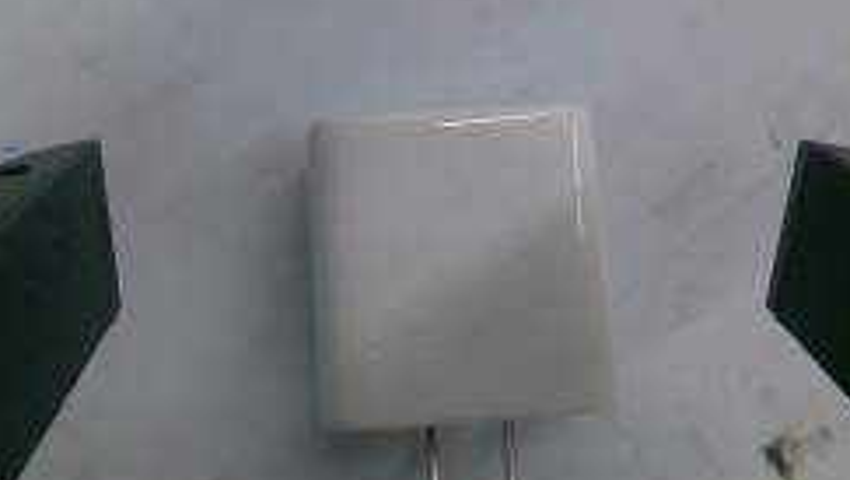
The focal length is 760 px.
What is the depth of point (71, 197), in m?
0.09
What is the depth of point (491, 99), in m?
0.15
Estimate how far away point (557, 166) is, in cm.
11.8
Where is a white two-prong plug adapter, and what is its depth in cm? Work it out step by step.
Pixel: (456, 264)
Endpoints: (316, 317), (606, 301)
Apparent span = √((606 - 316)² + (317 - 301)²) = 290 px
Real span ≈ 4.4 cm
Depth = focal length × real span / apparent span = 760 × 4.4 / 290 = 11.5 cm
